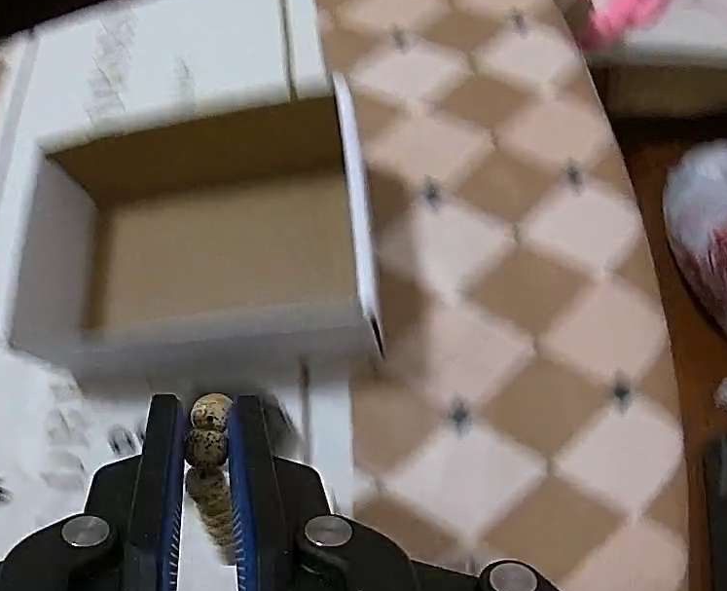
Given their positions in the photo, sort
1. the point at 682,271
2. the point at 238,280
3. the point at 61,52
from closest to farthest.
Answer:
the point at 238,280 < the point at 61,52 < the point at 682,271

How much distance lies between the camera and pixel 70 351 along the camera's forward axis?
266mm

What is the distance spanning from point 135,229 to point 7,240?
0.11 meters

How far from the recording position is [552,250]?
31.3 centimetres

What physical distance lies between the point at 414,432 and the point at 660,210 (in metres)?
0.65

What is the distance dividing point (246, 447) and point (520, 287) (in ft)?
0.77

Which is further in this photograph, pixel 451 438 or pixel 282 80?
pixel 282 80

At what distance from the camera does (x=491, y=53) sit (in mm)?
364

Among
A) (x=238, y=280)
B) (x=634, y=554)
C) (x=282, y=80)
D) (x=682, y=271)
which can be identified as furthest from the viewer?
(x=682, y=271)

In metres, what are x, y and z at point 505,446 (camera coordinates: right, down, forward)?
(0.072, 0.072, 0.282)

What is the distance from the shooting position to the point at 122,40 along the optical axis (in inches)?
16.35

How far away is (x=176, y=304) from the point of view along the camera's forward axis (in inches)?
12.89

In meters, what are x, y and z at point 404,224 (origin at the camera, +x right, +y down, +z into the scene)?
(0.023, -0.038, 0.329)

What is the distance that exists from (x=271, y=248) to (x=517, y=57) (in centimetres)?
20.2

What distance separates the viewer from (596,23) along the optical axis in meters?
0.61

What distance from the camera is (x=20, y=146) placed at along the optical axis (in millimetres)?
390

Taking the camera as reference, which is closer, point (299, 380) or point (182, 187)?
point (299, 380)

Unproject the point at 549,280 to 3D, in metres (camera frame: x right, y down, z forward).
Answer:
(0.100, -0.007, 0.308)

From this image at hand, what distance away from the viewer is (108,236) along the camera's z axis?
0.35m

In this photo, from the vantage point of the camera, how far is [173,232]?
0.34 metres

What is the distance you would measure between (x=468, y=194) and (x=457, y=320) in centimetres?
7.3

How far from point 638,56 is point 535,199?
486 mm

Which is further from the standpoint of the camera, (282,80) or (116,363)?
(282,80)
